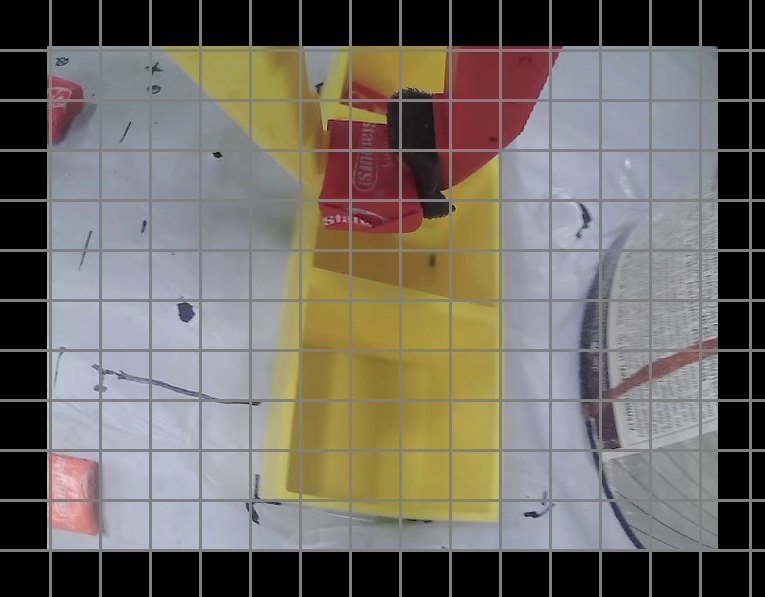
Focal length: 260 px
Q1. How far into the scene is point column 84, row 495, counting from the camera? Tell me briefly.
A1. Estimated at 16.8 centimeters.

